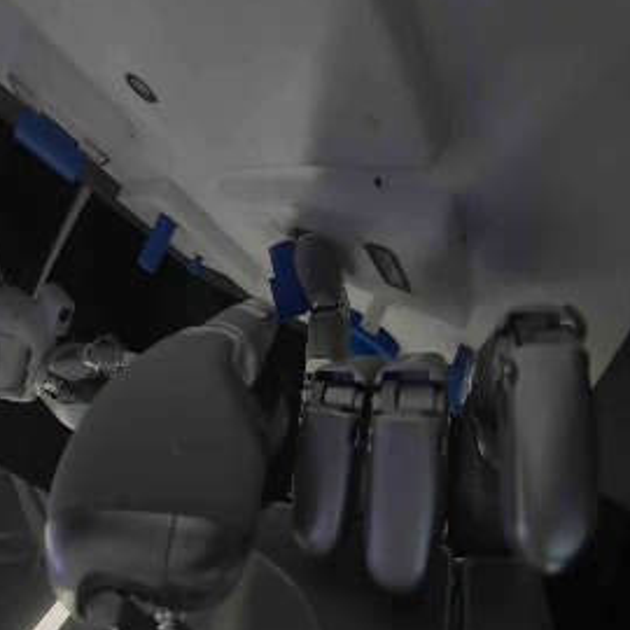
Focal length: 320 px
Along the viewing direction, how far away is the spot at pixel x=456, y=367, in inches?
approx. 5.7 in
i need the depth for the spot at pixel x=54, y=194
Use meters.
approx. 0.843 m
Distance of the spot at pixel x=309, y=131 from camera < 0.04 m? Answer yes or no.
no
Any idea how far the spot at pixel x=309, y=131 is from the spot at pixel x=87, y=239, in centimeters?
approx. 123.0 cm
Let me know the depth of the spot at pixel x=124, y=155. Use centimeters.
approx. 18.9 cm
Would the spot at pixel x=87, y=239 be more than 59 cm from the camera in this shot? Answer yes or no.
yes
